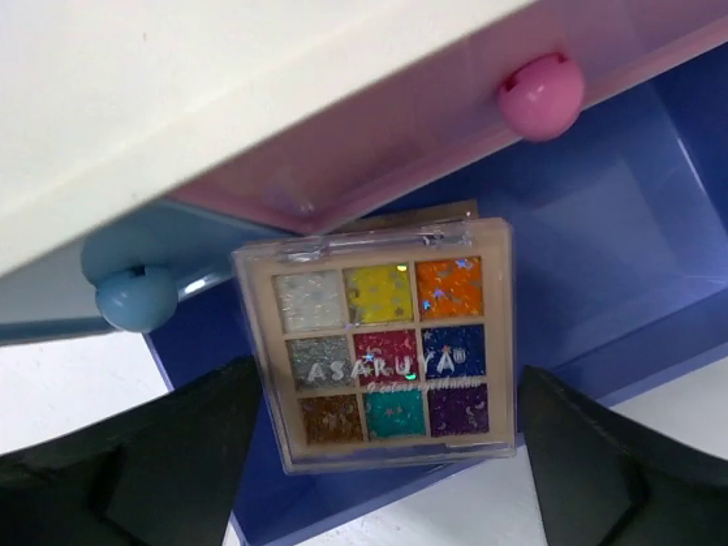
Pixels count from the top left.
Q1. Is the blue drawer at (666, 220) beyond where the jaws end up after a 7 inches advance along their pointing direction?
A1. no

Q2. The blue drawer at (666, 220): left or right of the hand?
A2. right

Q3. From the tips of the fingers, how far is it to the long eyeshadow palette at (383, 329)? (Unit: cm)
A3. 2.1

